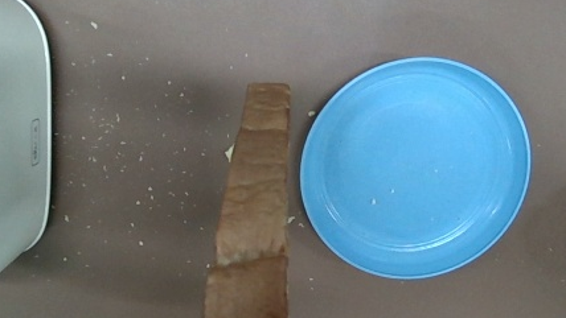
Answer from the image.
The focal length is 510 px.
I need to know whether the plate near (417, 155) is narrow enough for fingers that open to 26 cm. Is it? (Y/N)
Y
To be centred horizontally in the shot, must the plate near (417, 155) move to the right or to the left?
left
